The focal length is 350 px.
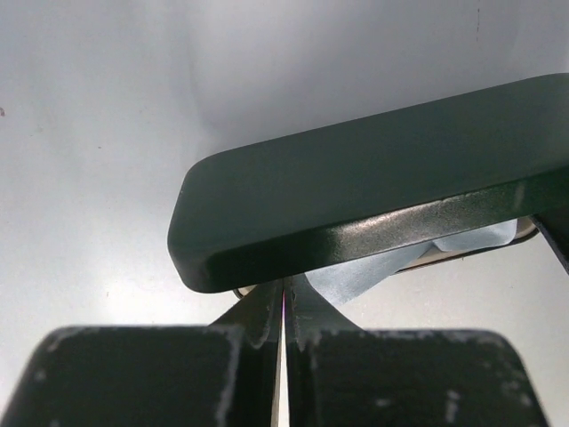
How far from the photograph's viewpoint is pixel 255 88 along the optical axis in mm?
152

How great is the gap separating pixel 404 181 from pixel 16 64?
0.158 metres

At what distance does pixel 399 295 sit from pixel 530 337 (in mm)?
105

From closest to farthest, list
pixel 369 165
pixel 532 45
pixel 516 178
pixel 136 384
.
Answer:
pixel 136 384
pixel 516 178
pixel 369 165
pixel 532 45

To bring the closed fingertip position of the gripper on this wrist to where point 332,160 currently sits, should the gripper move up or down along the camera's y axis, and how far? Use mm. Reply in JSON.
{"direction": "up", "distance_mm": 37}

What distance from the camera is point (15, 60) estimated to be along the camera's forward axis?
13.9 centimetres

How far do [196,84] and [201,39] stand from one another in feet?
0.058

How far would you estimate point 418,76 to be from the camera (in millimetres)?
157

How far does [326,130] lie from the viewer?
0.512 ft

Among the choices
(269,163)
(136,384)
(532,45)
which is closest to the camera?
(136,384)

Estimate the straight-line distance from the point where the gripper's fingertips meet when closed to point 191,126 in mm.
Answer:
72

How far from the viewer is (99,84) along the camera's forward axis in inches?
5.73

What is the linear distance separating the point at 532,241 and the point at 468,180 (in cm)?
14.2

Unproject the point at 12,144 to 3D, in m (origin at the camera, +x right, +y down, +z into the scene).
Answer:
(-0.121, -0.032, 0.152)

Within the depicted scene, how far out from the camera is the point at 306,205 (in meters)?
0.100

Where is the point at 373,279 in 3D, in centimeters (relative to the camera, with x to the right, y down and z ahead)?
(4.6, 3.4, 18.5)

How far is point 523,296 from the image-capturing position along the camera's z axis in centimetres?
21.5

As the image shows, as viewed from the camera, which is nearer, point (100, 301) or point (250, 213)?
point (250, 213)

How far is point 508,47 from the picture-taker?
155mm

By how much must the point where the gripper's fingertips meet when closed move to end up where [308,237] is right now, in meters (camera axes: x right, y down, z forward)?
(0.007, -0.012, -0.059)

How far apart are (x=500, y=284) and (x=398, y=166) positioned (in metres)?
0.150

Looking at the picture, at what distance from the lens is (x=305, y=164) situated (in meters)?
0.126

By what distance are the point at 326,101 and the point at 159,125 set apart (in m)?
0.076

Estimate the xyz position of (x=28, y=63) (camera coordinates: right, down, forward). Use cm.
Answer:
(-10.6, -6.2, 14.0)

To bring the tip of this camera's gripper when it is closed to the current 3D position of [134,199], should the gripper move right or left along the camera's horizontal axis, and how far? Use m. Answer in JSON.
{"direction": "left", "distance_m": 0.072}

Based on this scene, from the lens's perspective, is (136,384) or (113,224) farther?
(113,224)
